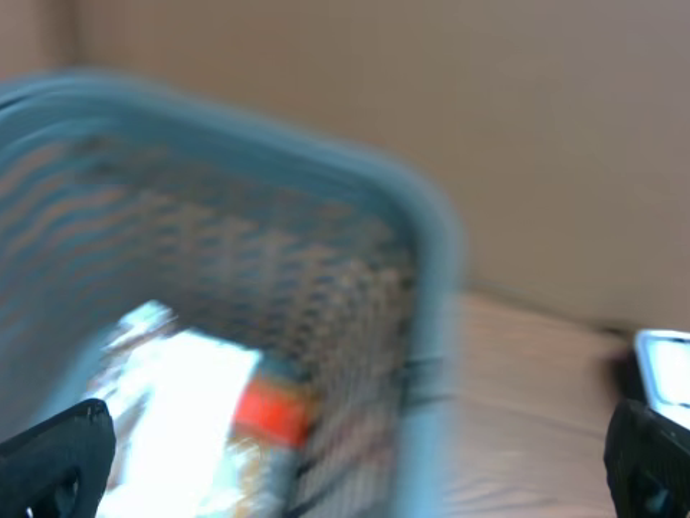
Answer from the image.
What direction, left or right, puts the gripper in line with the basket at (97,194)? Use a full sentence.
Relative to my fingers, the basket is on my left.

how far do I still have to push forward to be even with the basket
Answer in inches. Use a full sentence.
Along the tool axis, the basket sits beyond the tool tip by 10.7 inches.

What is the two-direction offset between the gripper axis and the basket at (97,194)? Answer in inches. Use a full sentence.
Aligning the claw with the basket at (97,194) in gripper coordinates takes 7.7 inches left and 1.5 inches down.

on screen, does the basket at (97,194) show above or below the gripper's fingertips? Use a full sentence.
In the photo, the basket at (97,194) is above the gripper's fingertips.

